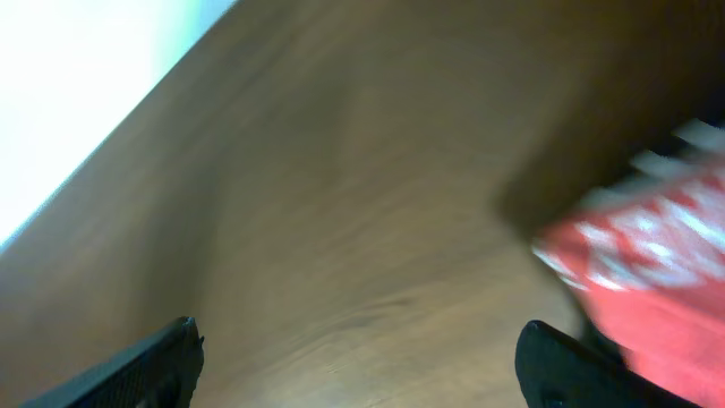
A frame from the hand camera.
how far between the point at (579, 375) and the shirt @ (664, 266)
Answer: about 24.2 cm
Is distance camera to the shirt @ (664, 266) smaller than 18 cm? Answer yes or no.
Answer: no
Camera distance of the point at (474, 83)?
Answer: about 34.0 cm
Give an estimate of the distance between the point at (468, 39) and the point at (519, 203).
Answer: about 16.0 cm
